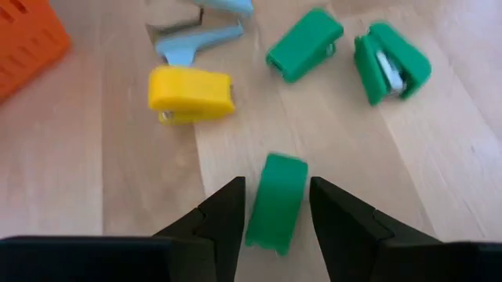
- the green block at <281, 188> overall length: 0.038 metres
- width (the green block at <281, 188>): 0.018 metres
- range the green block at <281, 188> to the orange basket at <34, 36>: 0.145 metres
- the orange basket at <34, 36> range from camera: 0.128 metres
